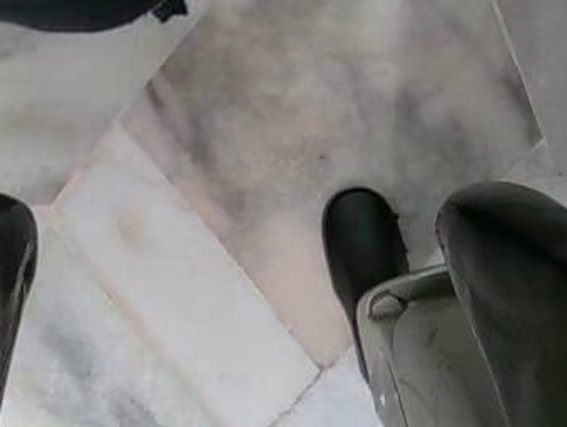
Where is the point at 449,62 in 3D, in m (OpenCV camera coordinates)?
(0.148, -0.136, 0.625)

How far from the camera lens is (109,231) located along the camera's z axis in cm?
65.1

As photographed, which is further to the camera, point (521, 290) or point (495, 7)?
point (495, 7)

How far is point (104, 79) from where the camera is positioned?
637 mm

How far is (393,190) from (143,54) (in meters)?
0.269

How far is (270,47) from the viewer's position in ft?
2.064

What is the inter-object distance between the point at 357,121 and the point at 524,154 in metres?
0.150

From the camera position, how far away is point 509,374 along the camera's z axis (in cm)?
8.8

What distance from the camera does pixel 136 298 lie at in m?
0.656

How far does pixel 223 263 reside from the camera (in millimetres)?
649

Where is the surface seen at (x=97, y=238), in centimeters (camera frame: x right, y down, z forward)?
(-18.3, 2.5, 65.2)

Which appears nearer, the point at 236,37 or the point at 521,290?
the point at 521,290

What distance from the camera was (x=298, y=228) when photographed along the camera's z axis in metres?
0.643

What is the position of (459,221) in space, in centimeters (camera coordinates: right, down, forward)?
(2.5, 0.1, 10.1)

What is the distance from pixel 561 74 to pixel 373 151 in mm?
175

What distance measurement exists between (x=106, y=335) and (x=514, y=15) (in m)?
0.485

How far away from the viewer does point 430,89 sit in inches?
24.71

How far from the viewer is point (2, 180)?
0.651 metres

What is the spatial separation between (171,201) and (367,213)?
0.184 meters

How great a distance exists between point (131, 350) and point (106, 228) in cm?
12.4
